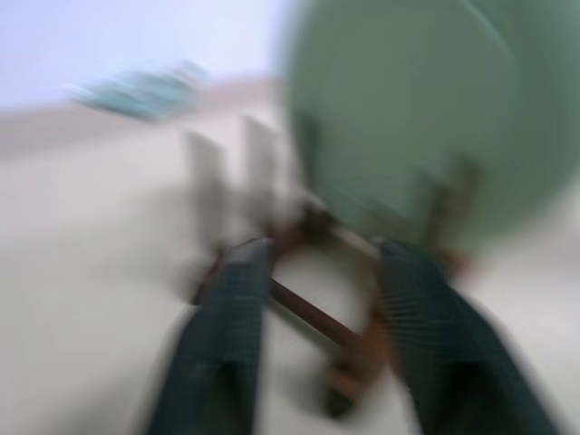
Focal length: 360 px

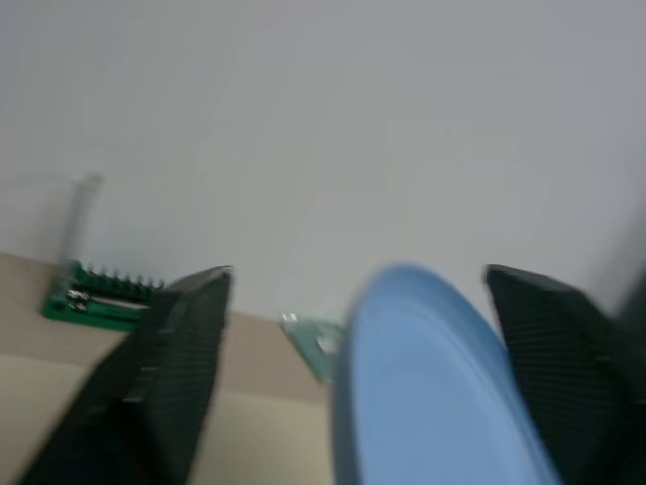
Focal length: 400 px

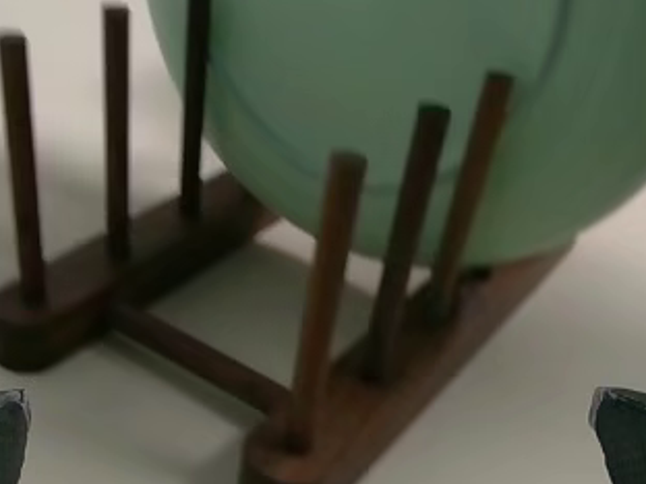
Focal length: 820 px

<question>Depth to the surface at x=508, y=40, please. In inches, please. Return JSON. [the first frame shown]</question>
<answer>{"answer_in": 5.9}</answer>
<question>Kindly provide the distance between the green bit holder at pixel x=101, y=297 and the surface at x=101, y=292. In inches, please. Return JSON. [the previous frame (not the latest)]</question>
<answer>{"answer_in": 0.3}</answer>
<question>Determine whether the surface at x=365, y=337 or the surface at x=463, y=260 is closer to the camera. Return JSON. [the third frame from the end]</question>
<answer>{"answer": "surface at x=365, y=337"}</answer>
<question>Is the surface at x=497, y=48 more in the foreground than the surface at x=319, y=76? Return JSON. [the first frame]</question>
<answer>{"answer": true}</answer>
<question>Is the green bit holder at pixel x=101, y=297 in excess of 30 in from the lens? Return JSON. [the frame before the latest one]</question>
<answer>{"answer": false}</answer>
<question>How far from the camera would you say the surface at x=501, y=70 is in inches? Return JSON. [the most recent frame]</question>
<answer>{"answer_in": 9.2}</answer>
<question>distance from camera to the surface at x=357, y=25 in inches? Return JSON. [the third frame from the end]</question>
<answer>{"answer_in": 7.5}</answer>
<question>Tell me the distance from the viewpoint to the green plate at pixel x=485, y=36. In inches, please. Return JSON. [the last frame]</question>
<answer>{"answer_in": 9.5}</answer>
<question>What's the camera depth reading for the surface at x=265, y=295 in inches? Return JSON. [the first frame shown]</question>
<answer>{"answer_in": 3.1}</answer>
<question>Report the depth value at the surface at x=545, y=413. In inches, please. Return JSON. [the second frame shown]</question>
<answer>{"answer_in": 3.0}</answer>
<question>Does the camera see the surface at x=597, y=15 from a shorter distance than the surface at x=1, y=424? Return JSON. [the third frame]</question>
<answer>{"answer": false}</answer>
